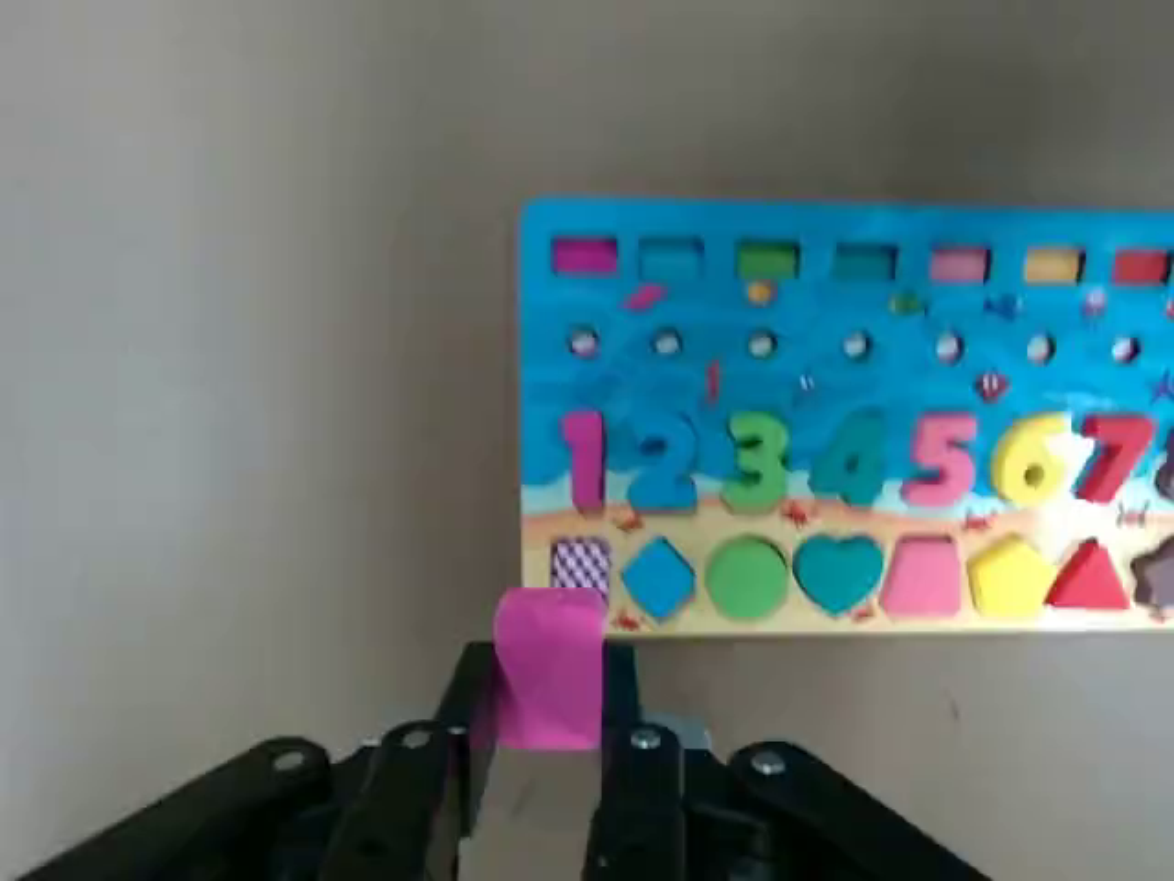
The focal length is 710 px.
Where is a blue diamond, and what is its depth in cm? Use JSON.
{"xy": [657, 577], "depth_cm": 29.3}
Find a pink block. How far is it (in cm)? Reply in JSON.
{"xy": [547, 632], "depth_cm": 14.7}
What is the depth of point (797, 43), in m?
0.26
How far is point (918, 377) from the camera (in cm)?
28.1
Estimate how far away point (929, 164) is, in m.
0.27
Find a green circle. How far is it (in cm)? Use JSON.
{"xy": [747, 568], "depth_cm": 29.3}
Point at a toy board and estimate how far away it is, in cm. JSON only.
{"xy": [809, 417], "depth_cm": 28.3}
